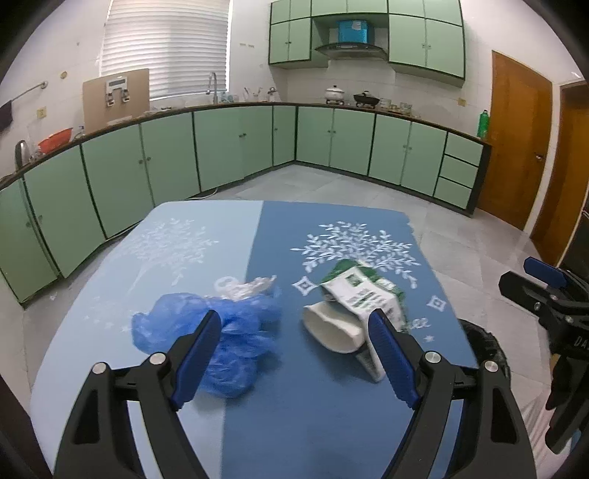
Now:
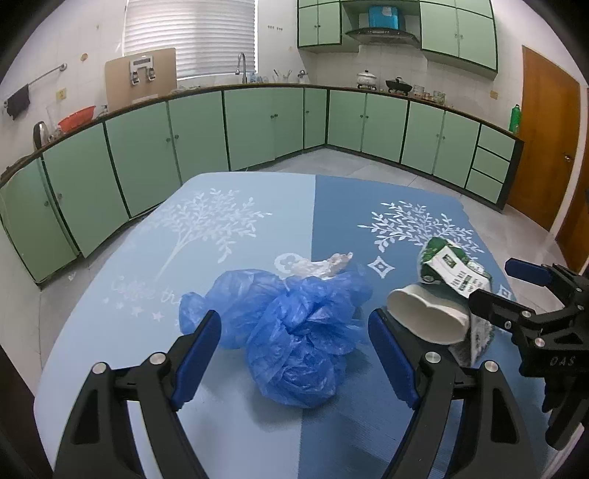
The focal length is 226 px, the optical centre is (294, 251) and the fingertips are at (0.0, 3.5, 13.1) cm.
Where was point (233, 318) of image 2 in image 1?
[176, 329]
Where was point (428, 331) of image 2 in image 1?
[331, 341]
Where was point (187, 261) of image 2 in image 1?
[148, 285]
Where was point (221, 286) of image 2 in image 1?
[162, 307]
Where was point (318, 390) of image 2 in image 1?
[231, 383]
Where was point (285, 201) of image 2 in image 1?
[231, 229]
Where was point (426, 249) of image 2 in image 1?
[331, 271]
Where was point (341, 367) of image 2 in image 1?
[251, 367]
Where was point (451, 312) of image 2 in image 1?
[345, 326]
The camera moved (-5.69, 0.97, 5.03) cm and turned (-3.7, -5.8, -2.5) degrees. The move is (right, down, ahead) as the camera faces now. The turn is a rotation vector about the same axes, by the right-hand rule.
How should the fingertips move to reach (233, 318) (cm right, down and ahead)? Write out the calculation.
Same point in image 1: (176, 329)
Lens distortion: too large to triangulate
Estimated depth ≈ 11.8 cm
Right of the camera ≈ -3.4 cm
Down from the camera ≈ 3.7 cm
From the fingertips = (right, down, depth) − fingertips = (-3.4, 3.7, 11.8) − (0.0, 3.5, 13.1) = (-3.4, 0.2, -1.3) cm
If I closed now, would that point be between the fingertips? maybe
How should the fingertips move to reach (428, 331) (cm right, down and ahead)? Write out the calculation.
Same point in image 1: (331, 341)
Lens distortion: too large to triangulate
Estimated depth ≈ 15.2 cm
Right of the camera ≈ 10.9 cm
Down from the camera ≈ 6.6 cm
From the fingertips = (right, down, depth) − fingertips = (10.9, 6.6, 15.2) − (0.0, 3.5, 13.1) = (10.9, 3.1, 2.1) cm
If I closed now, would that point be between the fingertips? no
